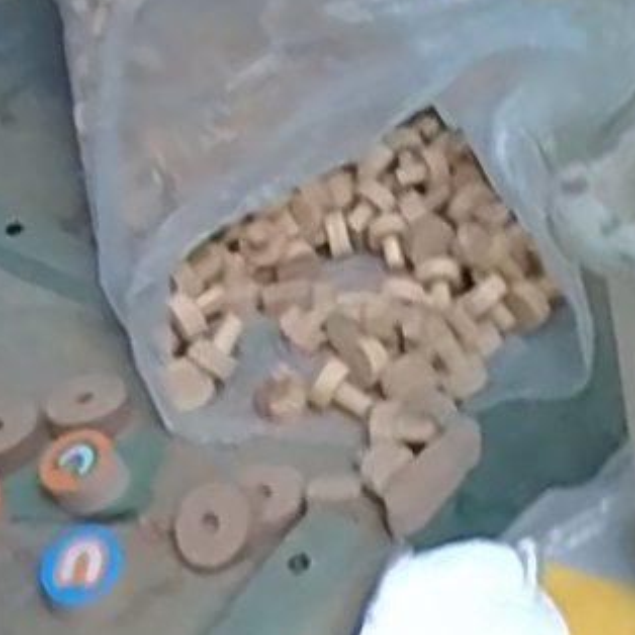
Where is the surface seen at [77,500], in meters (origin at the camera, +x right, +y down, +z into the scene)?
(-0.085, 0.065, 0.458)

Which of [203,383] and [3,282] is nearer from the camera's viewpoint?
[203,383]

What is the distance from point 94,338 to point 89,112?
0.321 ft

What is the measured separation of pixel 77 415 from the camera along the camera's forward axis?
49.2cm

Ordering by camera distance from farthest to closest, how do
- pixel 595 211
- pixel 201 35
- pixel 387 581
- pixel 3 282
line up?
pixel 3 282
pixel 201 35
pixel 387 581
pixel 595 211

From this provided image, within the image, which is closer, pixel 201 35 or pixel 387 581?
pixel 387 581

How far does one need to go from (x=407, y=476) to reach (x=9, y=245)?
0.242 meters

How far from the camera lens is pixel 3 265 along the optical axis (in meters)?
0.593

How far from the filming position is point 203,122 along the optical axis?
49.6 centimetres

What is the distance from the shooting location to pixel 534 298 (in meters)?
0.502

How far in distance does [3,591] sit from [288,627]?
0.107 metres

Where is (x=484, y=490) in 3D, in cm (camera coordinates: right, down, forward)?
(5.9, 6.2, 44.8)

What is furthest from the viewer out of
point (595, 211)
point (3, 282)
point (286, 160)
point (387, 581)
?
point (3, 282)

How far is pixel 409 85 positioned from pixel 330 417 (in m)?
0.129

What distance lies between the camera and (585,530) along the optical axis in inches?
16.50

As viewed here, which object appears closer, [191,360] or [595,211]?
[595,211]

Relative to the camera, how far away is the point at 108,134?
21.09 inches

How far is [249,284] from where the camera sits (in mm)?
518

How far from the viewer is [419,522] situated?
438 millimetres

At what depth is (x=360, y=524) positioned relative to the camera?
0.431 m

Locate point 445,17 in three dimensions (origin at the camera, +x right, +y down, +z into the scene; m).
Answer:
(0.049, -0.114, 0.475)

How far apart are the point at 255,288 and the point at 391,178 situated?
82 millimetres

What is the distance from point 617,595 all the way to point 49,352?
0.841 feet
